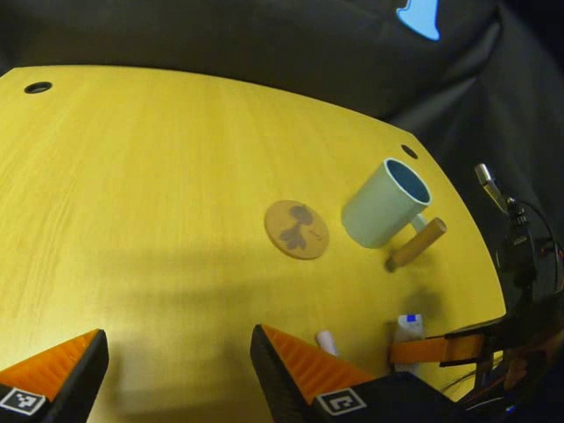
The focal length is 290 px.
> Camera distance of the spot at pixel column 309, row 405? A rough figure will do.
I'd estimate 8 centimetres.
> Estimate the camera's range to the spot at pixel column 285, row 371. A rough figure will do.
Approximately 10 centimetres.
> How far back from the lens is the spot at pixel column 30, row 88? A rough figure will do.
Its depth is about 30 centimetres.
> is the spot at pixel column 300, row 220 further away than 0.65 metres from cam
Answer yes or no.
No.
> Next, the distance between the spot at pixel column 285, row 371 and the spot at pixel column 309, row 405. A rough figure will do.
About 3 centimetres, straight-line.
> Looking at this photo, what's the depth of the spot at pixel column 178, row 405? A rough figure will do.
It's 15 centimetres away.
